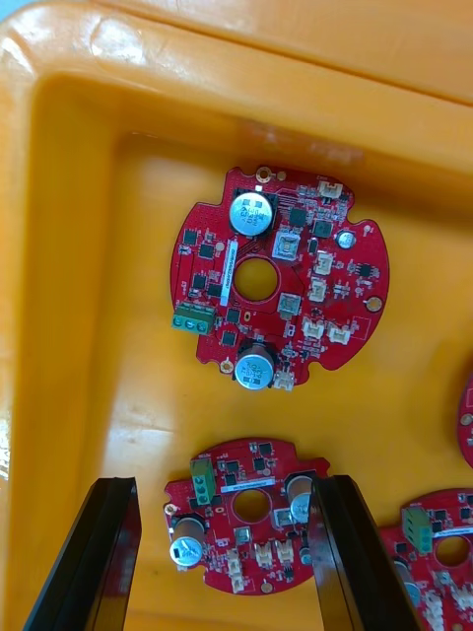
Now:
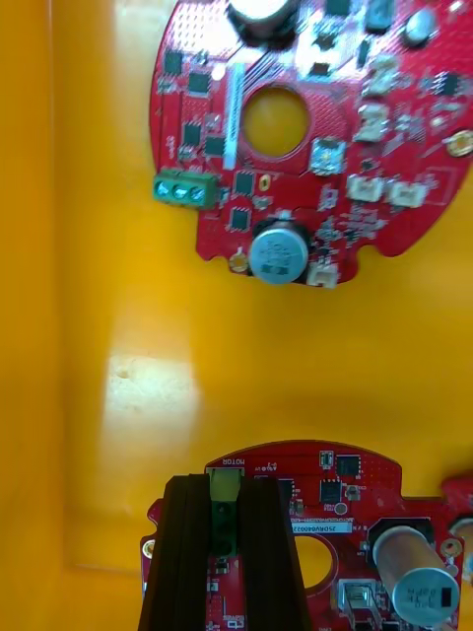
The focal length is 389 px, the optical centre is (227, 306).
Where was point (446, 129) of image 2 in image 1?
[365, 295]
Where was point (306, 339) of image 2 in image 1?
[272, 419]
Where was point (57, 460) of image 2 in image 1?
[70, 509]
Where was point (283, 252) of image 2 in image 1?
[257, 370]
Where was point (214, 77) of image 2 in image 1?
[217, 249]
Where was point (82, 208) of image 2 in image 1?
[115, 320]
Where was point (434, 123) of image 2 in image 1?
[357, 291]
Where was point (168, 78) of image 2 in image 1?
[185, 245]
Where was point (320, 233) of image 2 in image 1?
[284, 351]
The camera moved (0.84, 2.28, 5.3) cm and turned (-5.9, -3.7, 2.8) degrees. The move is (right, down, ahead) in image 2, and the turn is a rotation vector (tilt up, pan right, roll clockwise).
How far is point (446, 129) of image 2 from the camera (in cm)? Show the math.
Same point in image 1: (365, 295)
Lens distortion: small
Corrected for the turn = (365, 295) rotated by (5.9, 3.7, -2.8) degrees = (394, 246)
Shift in y = 246 - 129 = 117 px
Pixels from centre = 246 - 306 = -60 px
Depth = (focal length * move down - pixels from centre * move ahead) / shift = (389 * 2.28 - (-60) * 5.3) / 117 = (886.92 - (-318)) / 117 = 1204.92 / 117 = 10.3 cm
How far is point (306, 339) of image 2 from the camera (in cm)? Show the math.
Same point in image 1: (272, 419)
Lens distortion: small
Corrected for the turn = (272, 419) rotated by (5.9, 3.7, -2.8) degrees = (301, 375)
Shift in y = 375 - 339 = 36 px
Pixels from centre = 375 - 306 = 69 px
Depth = (focal length * move down - pixels from centre * move ahead) / shift = (389 * 2.28 - 69 * 5.3) / 36 = (886.92 - 365.7) / 36 = 521.22 / 36 = 14.5 cm
